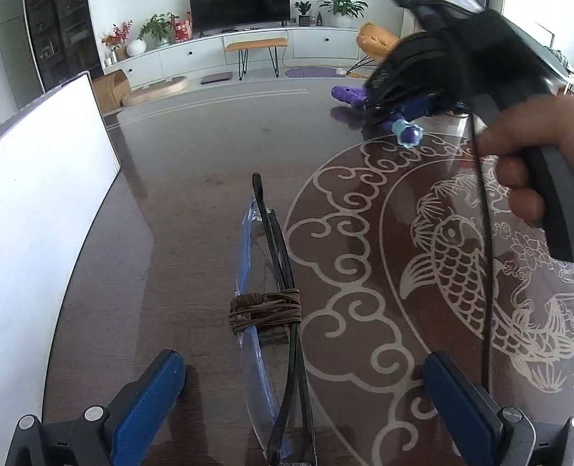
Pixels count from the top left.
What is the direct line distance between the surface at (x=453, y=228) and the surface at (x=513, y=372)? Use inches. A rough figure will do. That's roughly 4 in.
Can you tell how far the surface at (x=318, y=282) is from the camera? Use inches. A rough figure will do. Around 5 in.
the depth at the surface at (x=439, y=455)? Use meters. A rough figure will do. Maybe 0.08 m.
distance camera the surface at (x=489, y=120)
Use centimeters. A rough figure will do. Its depth is about 12 cm.
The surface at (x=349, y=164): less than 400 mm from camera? yes
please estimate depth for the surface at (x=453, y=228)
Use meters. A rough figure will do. 0.16 m, roughly.
